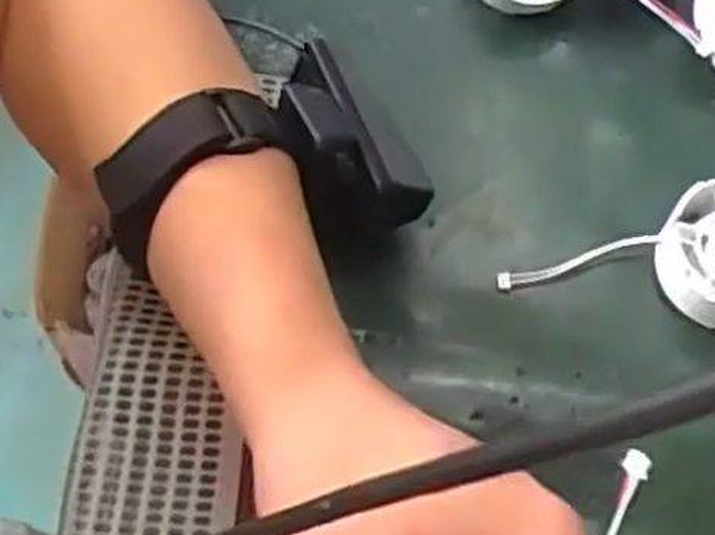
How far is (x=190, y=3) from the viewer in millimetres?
361

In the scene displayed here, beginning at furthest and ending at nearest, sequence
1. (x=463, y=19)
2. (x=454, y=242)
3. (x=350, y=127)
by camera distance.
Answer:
(x=463, y=19) > (x=454, y=242) > (x=350, y=127)

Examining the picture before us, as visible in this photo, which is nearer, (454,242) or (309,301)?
(309,301)

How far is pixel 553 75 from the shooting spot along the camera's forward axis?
0.42 m

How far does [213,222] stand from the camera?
304 mm

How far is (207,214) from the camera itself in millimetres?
305

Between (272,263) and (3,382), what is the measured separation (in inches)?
37.79

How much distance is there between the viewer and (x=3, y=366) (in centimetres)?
118.2

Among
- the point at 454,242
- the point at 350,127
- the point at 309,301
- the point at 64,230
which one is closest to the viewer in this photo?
the point at 309,301

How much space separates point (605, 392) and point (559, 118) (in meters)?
0.12

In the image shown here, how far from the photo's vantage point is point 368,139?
34.5 cm

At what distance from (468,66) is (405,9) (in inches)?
1.48

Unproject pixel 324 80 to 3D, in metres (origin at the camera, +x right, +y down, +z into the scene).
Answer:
(-0.012, -0.067, 0.361)

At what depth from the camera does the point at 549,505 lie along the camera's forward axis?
258mm

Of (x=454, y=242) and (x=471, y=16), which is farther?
(x=471, y=16)

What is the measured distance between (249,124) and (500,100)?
0.427ft

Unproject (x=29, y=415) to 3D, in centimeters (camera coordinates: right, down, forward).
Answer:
(-36.2, 16.3, 117.1)

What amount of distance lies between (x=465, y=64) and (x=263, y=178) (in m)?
0.14

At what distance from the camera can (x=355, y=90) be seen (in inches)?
14.13

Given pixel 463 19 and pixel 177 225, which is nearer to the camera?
pixel 177 225

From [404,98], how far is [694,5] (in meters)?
0.13

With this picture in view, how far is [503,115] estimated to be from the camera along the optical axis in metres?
0.41

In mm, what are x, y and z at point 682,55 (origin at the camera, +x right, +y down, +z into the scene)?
(138, -90, 423)
